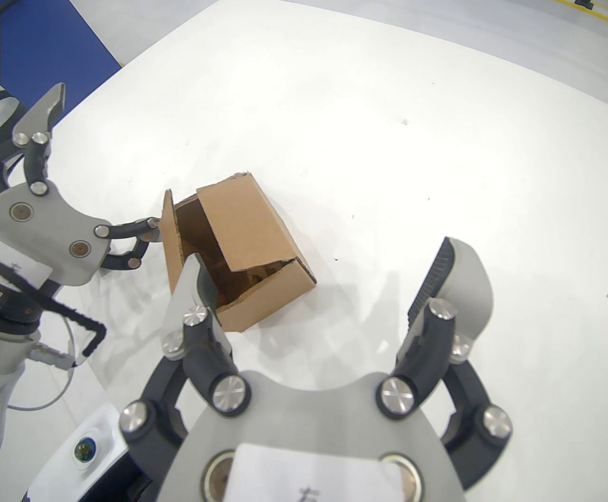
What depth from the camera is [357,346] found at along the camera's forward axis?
0.595ft

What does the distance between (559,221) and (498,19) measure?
225.7cm

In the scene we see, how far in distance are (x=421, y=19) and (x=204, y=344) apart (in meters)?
2.331

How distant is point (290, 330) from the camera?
0.626 feet

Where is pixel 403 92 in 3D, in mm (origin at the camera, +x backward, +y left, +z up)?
(-284, -114, 189)

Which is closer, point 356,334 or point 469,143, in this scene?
point 356,334

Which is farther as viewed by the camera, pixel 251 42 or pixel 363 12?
pixel 363 12

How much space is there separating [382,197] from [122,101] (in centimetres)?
44.9

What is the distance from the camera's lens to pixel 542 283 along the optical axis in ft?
0.606

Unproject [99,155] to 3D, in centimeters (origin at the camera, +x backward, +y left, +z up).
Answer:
(-30.4, 31.0, 12.5)

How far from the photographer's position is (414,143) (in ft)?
0.825

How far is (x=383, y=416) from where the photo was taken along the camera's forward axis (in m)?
0.054

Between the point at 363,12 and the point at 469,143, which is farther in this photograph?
the point at 363,12

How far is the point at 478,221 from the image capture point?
0.211 meters

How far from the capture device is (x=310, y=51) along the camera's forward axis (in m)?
0.340

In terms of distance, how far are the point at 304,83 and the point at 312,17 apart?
0.188m

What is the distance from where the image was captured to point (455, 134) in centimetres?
25.1
